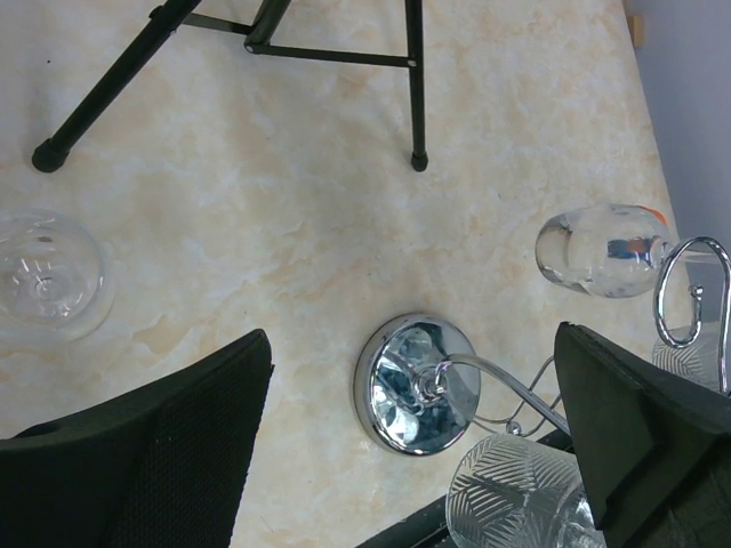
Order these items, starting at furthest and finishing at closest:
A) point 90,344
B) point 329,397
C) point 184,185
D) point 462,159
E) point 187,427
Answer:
point 462,159 > point 329,397 > point 184,185 > point 90,344 > point 187,427

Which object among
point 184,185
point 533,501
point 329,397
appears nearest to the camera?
point 533,501

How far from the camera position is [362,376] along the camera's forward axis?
0.484 meters

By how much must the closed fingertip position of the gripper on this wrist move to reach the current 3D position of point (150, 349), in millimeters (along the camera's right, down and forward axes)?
(-188, 42, 269)

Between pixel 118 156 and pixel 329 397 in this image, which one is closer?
pixel 118 156

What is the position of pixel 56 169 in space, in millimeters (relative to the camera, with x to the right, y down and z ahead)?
(-233, -79, 399)

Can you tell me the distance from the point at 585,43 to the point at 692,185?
31.9 cm

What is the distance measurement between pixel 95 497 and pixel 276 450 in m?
0.406

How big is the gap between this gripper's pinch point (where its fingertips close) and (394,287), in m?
0.374

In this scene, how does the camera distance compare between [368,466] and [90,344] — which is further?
[368,466]

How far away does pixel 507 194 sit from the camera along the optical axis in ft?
1.990

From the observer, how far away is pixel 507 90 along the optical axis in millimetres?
625

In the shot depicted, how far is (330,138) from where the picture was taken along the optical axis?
1.666 feet

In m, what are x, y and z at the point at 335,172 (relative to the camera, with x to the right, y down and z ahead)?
(-0.029, -0.102, 0.505)

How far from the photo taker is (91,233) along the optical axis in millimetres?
408

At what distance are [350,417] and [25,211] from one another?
0.314m

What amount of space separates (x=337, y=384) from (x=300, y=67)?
0.315 m

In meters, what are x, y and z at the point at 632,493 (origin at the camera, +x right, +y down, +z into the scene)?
(0.054, 0.044, 0.093)

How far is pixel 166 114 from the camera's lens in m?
0.442

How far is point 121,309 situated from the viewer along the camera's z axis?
0.412 metres

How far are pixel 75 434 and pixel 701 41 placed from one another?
3.203 ft

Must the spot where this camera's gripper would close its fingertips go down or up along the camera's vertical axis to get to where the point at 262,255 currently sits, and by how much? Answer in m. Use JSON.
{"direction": "up", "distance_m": 0.037}

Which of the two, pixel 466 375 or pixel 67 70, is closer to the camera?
pixel 67 70

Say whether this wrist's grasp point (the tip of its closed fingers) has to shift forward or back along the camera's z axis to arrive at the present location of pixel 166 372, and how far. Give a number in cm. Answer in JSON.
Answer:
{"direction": "forward", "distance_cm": 27.2}

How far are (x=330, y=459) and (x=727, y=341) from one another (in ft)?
1.156

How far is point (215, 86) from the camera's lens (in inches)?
18.21

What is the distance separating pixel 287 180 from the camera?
48.3 centimetres
